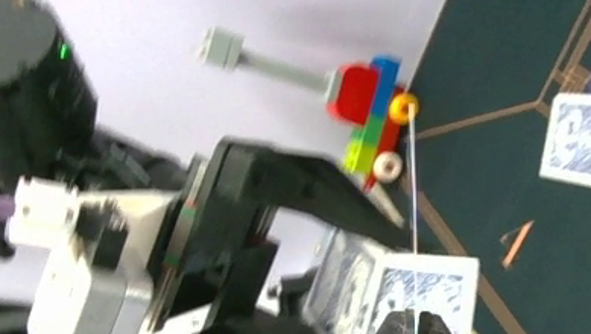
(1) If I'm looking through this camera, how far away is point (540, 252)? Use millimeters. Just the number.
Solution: 486
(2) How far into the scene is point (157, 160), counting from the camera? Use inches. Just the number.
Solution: 13.5
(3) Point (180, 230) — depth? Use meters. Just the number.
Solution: 0.288
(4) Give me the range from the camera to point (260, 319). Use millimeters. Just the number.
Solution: 349
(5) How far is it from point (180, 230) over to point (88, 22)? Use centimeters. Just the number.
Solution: 47.2
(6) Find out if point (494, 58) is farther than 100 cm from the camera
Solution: No.
